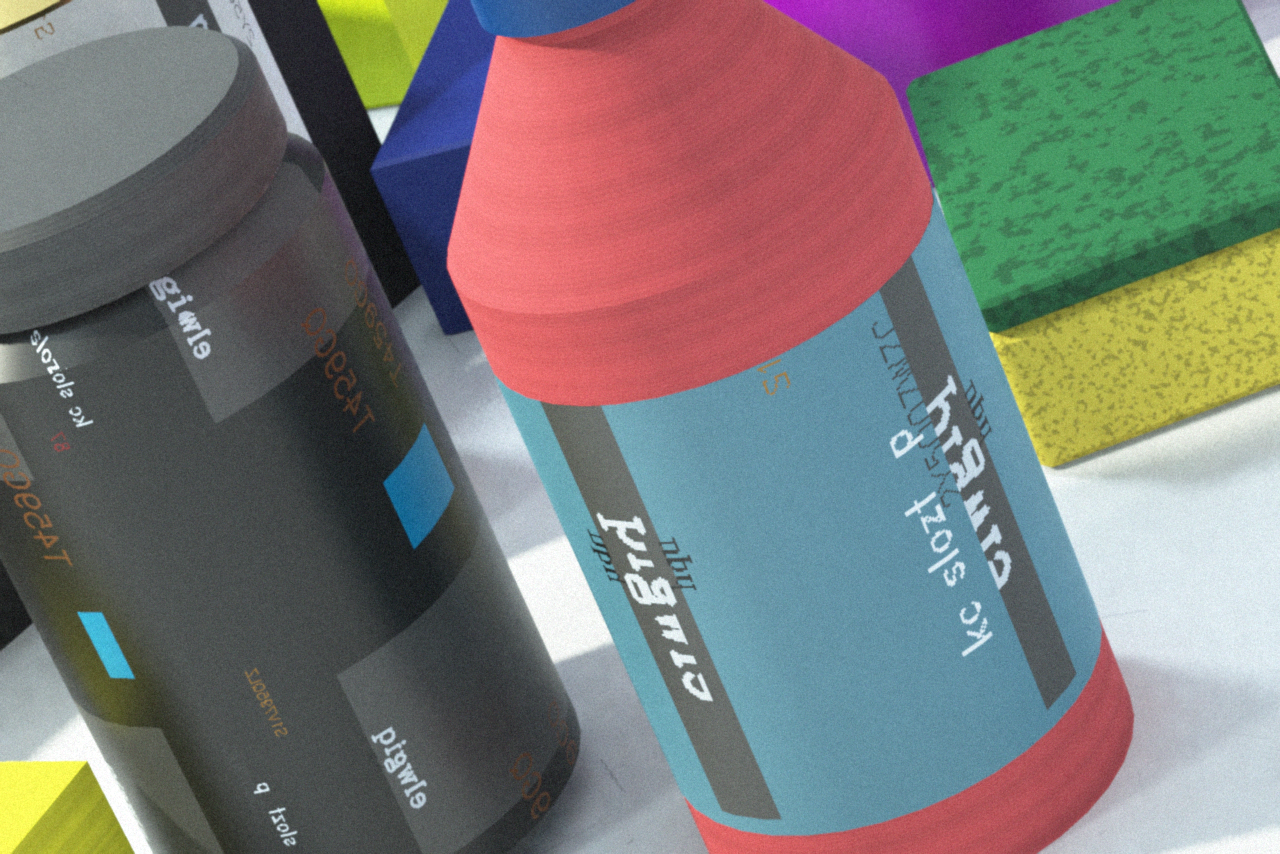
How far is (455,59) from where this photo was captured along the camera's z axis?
87.5cm

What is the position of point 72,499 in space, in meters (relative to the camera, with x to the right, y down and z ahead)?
(-0.078, 0.010, 0.663)

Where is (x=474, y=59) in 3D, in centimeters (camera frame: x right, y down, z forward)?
(-3.0, -6.7, 87.2)

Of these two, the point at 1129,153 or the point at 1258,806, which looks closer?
the point at 1258,806

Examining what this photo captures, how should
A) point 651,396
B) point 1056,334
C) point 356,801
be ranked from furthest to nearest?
point 1056,334
point 356,801
point 651,396

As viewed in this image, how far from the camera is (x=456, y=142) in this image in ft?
2.767

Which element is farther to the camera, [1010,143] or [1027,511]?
[1010,143]

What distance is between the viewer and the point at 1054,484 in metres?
0.743

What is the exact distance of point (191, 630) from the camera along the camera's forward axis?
0.671 m

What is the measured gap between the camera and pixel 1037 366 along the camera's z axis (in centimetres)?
73.7

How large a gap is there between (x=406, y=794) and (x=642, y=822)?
0.124 feet

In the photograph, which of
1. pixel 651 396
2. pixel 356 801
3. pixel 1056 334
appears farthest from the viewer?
pixel 1056 334

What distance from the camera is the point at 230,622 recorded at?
670mm

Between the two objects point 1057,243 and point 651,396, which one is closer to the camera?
point 651,396

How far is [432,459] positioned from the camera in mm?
687

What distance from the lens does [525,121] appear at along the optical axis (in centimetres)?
62.2

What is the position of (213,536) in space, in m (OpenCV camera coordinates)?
(-0.059, 0.015, 0.664)

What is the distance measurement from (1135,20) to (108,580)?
8.63 inches

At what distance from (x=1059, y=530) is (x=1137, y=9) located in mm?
161

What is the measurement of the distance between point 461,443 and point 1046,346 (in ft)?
0.434

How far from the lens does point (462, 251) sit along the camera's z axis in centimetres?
63.7

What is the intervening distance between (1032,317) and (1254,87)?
2.30 inches

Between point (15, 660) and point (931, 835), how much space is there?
0.222 meters
